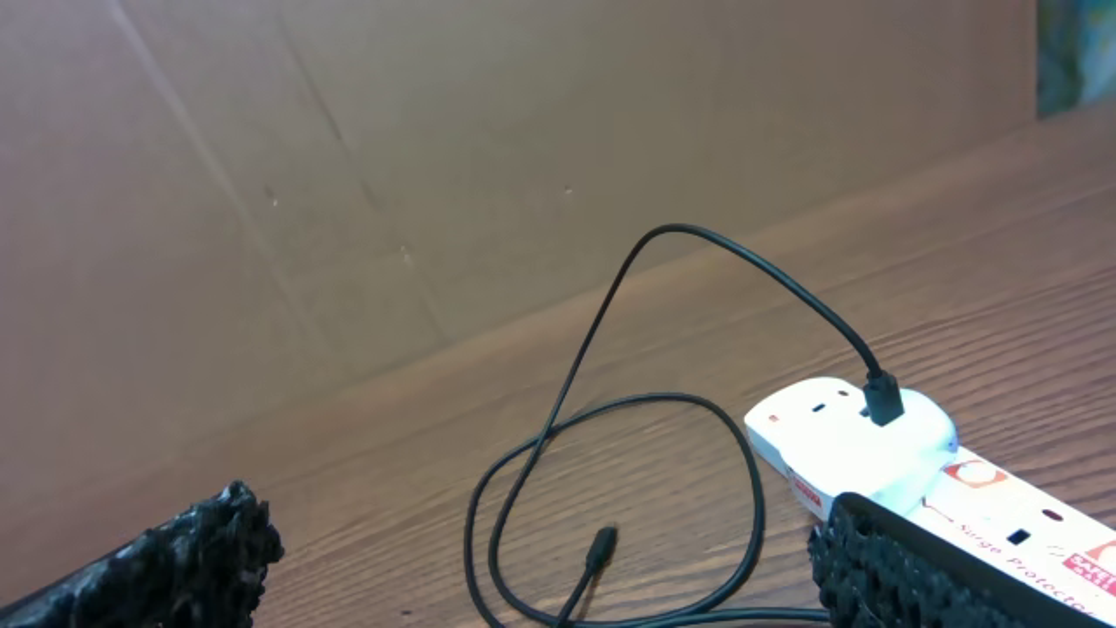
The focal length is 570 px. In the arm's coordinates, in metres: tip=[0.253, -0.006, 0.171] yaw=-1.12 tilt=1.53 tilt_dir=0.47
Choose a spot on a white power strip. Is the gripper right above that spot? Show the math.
White power strip: at (855, 445)
Going straight down, the gripper lands: below the picture
Offset right in the picture ≈ 0.089 m
Offset up in the picture ≈ 0.124 m
Picture right, in the arm's axes = (cos(yaw), sin(yaw)) = (cos(-1.12), sin(-1.12)) = (0.436, -0.900)
Picture up, in the arm's axes = (-sin(yaw), cos(yaw)) = (0.900, 0.436)
Move = offset right · picture right + offset up · picture up = 0.089 · (0.436, -0.900) + 0.124 · (0.900, 0.436) = (0.150, -0.026) m
Goal = tip + move = (0.253, -0.006) + (0.150, -0.026) = (0.403, -0.032) m
Distance to move = √(0.150² + (-0.026)²) = 0.152 m
Lined up (within 0.02 m)? 0.152 ≥ 0.02, so no
